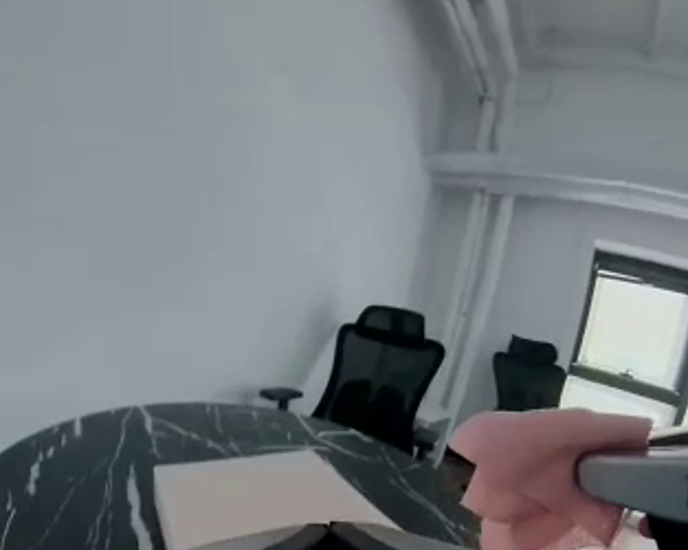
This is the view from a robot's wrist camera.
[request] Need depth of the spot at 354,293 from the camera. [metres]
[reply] The spot at 354,293 has a depth from the camera of 1.769 m.
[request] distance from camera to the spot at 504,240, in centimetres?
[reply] The spot at 504,240 lies at roughly 229.3 cm from the camera.
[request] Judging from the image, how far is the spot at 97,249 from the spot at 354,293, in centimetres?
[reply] The Euclidean distance from the spot at 97,249 to the spot at 354,293 measures 124.5 cm.
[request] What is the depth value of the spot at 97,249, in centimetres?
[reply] In this image, the depth of the spot at 97,249 is roughly 74.6 cm.
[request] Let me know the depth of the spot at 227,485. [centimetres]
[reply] The camera sees the spot at 227,485 at a depth of 33.4 cm.
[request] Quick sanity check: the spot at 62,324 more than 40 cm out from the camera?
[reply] Yes
